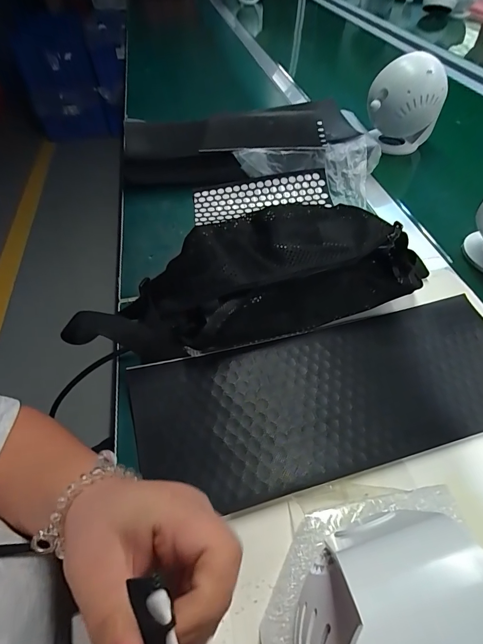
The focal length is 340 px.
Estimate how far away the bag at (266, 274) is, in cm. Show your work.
Edge pixels: (62, 331), (407, 242)
Actual span ≈ 37.0 cm
Span in pixels = √((407 - 62)² + (331 - 242)²) = 356 px
Depth = focal length × actual span / span in pixels = 340 × 37.0 / 356 = 35.3 cm
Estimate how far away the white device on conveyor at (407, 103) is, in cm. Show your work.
Edge pixels: (408, 53), (407, 155)
Actual span ≈ 17.1 cm
Span in pixels = √((408 - 407)² + (155 - 53)²) = 102 px
Depth = focal length × actual span / span in pixels = 340 × 17.1 / 102 = 57.0 cm
